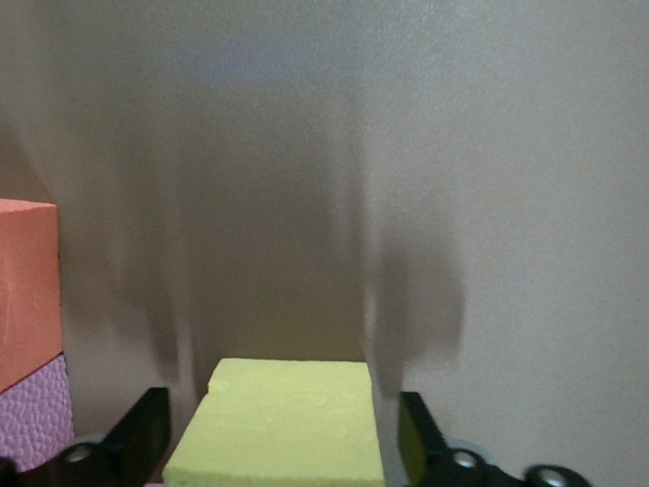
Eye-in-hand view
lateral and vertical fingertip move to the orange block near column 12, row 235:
left: 8.8 centimetres / up: 7.2 centimetres
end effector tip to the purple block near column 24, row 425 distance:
9.5 centimetres
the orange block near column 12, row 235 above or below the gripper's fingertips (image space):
above
